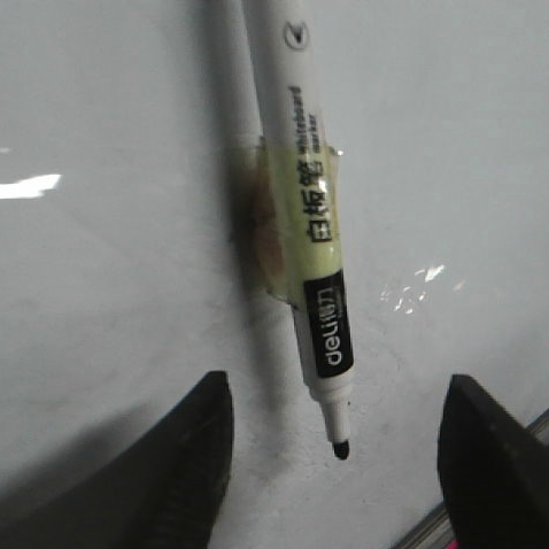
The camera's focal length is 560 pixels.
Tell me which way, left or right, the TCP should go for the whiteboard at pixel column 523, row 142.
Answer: right
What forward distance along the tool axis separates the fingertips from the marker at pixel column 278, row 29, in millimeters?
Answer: 27
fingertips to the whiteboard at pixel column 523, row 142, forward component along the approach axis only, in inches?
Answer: 6
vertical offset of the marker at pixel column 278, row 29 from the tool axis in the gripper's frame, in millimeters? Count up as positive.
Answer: 74
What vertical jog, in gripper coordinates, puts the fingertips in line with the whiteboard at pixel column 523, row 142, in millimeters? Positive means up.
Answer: 27
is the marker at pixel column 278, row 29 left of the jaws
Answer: Yes.
